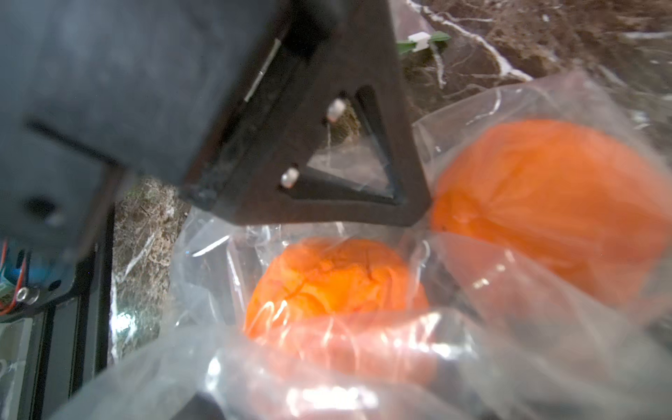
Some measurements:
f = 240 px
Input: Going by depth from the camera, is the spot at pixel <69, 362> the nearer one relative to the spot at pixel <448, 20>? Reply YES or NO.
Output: YES
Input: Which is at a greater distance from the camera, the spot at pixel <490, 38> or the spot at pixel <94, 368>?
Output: spot at pixel <490, 38>
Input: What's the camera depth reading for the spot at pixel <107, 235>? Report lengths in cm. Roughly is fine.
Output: 20
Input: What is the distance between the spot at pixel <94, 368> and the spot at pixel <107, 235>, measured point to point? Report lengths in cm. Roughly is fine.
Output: 9
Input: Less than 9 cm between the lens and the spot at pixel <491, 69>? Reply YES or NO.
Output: NO
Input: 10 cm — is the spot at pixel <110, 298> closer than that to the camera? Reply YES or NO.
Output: NO
